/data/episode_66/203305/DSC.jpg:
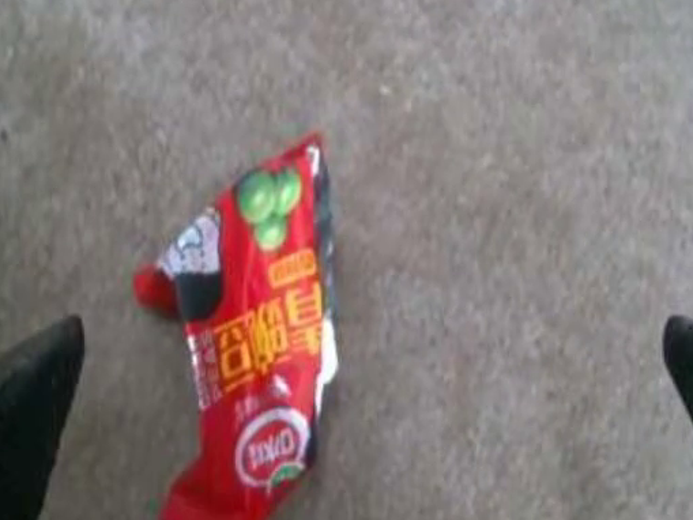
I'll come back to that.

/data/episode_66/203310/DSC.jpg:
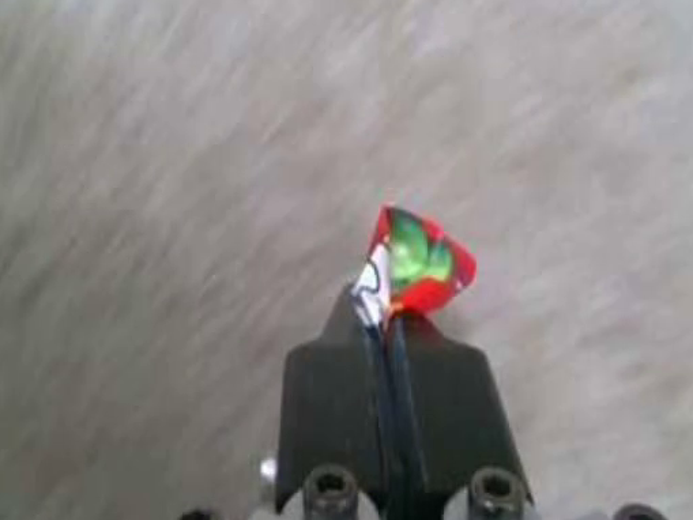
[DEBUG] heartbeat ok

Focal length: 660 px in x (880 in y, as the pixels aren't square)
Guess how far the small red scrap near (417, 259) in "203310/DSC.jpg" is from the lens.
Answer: 0.134m
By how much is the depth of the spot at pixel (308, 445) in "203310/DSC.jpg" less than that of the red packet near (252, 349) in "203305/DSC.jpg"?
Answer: 0.048m
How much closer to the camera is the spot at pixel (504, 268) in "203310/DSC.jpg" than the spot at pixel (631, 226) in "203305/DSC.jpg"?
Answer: 0.056m
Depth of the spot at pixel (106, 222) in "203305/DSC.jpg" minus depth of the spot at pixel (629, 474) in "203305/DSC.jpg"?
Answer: -0.027m
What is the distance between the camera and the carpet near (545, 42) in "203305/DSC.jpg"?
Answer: 0.224m
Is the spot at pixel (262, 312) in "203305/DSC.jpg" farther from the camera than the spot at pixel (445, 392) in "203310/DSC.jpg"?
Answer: yes
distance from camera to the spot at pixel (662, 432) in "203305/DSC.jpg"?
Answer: 0.197m
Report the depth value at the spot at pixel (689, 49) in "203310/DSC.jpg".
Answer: 0.204m
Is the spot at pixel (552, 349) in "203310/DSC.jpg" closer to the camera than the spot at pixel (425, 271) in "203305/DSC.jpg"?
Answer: yes
